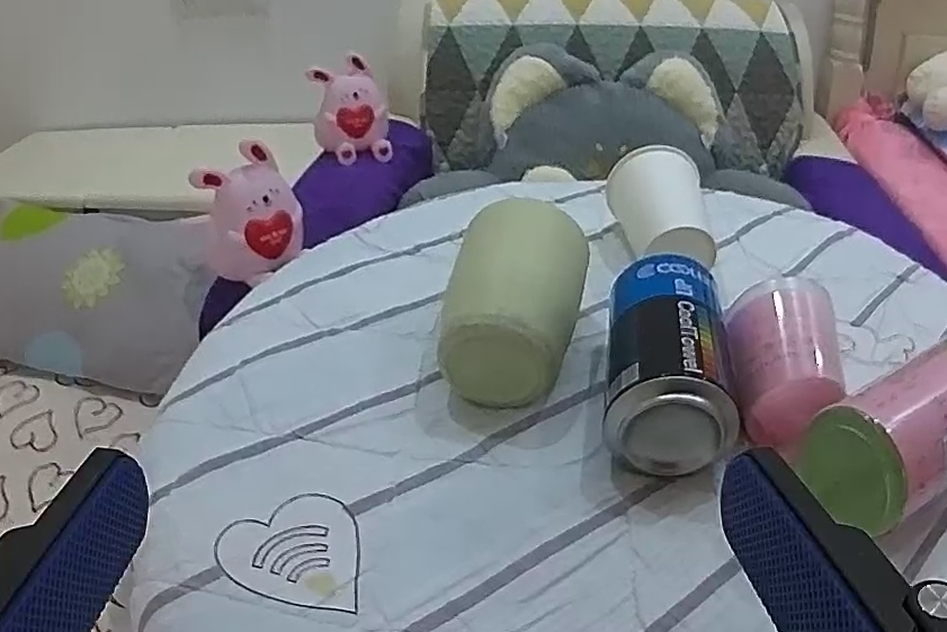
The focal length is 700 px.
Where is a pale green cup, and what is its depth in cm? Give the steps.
Position in the image: (514, 319)
Endpoints: (447, 282), (574, 325)
Apparent size = sqrt((574 - 447)^2 + (325 - 282)^2) = 134 px
True size ≈ 7.0 cm
Distance from the camera = focal length * true size / apparent size = 700 * 7.0 / 134 = 36.6 cm
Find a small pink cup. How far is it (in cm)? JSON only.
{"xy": [784, 353], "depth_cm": 30.7}
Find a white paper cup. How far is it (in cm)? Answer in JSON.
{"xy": [660, 201], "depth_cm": 44.6}
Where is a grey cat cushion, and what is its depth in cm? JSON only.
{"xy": [604, 127], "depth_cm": 99.7}
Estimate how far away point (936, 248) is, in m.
0.766
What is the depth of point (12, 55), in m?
1.556
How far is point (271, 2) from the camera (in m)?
1.374
